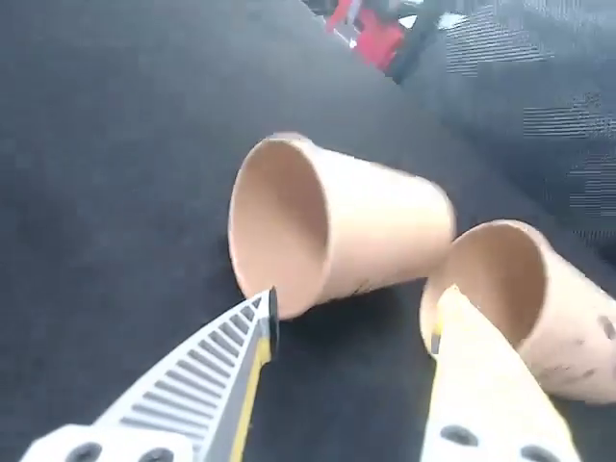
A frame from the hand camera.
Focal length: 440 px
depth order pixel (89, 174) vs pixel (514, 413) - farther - pixel (89, 174)
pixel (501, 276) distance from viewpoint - 21.6 cm
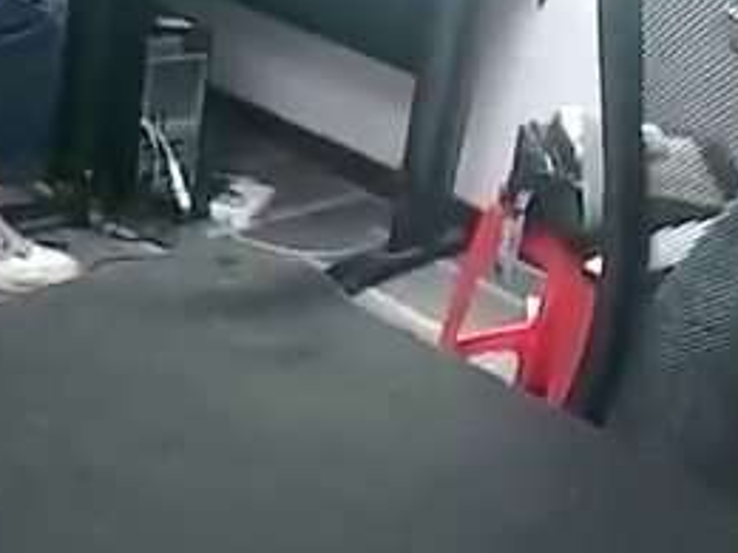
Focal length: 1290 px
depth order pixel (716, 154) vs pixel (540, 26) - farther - pixel (540, 26)
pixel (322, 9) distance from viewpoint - 227.3 cm
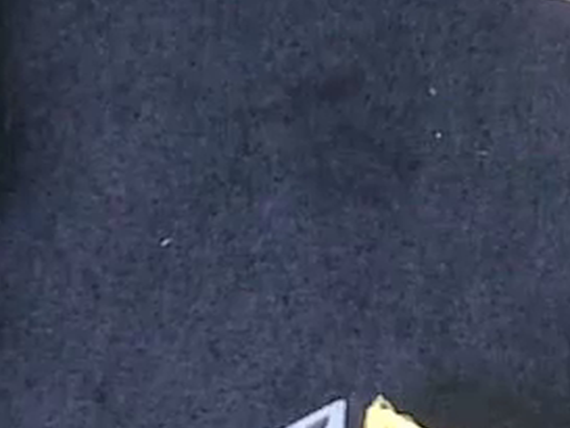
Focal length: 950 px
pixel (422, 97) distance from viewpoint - 14.4 cm
